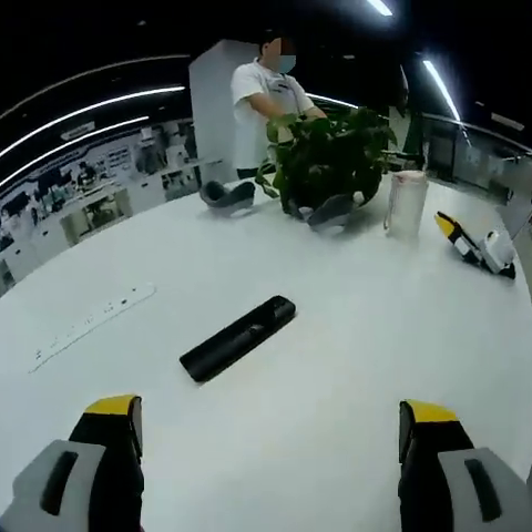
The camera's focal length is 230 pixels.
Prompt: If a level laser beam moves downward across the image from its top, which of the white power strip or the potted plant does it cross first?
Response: the potted plant

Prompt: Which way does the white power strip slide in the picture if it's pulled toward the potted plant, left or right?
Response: right

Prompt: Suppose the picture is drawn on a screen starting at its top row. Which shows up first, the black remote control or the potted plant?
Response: the potted plant

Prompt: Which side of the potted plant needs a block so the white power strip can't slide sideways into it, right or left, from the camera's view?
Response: left

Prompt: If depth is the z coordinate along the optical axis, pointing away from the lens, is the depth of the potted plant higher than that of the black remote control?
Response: yes

